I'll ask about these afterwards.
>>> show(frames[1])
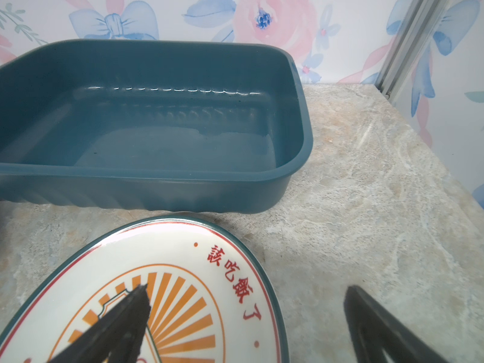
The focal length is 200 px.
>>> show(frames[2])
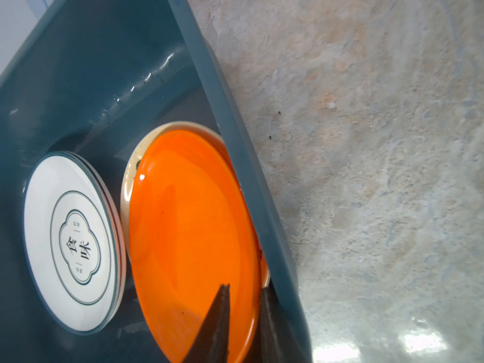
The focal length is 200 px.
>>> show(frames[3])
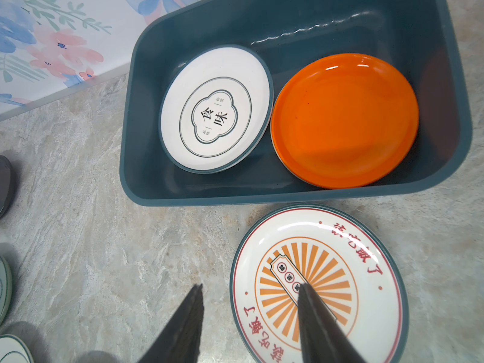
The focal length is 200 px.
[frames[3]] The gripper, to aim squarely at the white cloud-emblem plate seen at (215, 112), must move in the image up.
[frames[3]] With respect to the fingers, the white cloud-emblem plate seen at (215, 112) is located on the left.
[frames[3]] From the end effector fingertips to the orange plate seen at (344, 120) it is 8.6 inches.
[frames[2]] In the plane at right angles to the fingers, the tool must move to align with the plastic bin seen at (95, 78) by 4.9 inches to the left and 3.3 inches up.
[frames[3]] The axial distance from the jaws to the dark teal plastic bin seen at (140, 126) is 9.0 inches.
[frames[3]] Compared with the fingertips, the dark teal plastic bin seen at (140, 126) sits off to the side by 5.7 inches to the left.
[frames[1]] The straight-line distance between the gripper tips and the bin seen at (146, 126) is 10.2 inches.
